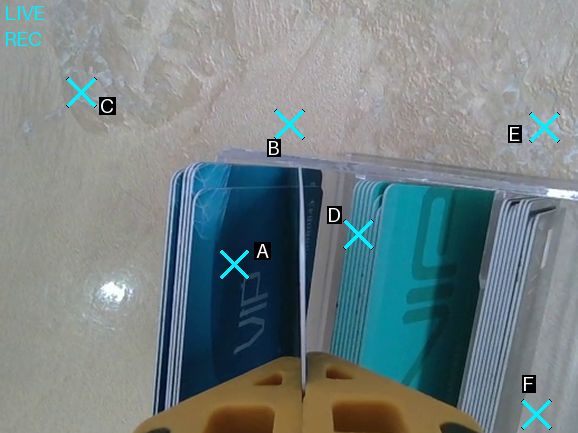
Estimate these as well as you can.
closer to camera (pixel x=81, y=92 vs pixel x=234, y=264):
Pixel x=234, y=264.
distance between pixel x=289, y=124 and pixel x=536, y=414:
0.138 m.
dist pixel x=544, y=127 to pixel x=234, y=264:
0.114 m.
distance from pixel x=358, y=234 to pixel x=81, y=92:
0.143 m.
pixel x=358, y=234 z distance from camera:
0.104 m.
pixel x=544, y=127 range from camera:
0.142 m.
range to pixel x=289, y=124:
0.164 m.
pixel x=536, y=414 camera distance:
0.153 m.
